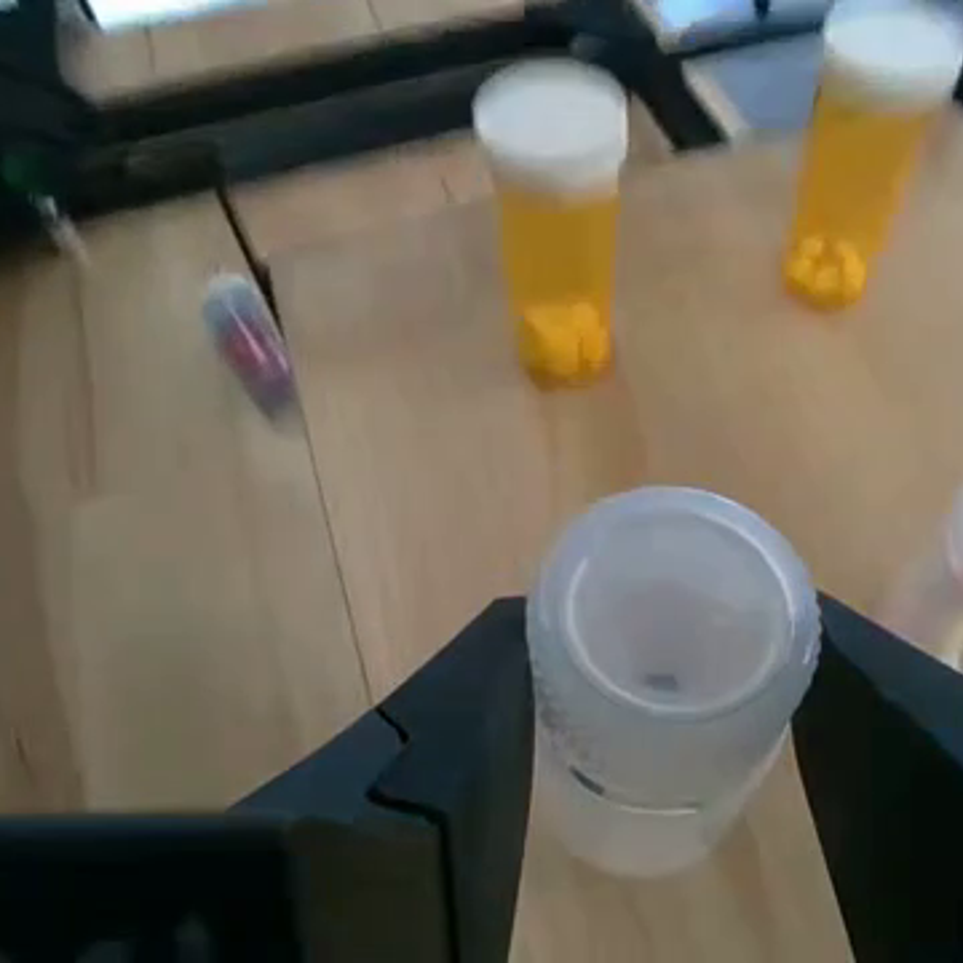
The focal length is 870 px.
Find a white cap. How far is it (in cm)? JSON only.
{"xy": [552, 105], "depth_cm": 15.0}
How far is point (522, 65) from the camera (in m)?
0.49
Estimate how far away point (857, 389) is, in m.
0.19
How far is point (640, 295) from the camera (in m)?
0.21
